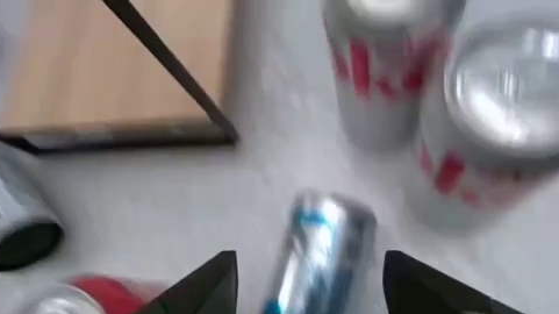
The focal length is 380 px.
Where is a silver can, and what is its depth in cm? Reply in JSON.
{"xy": [516, 105], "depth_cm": 13.4}
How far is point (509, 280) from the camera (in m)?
0.228
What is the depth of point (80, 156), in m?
0.335
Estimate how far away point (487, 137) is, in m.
0.136
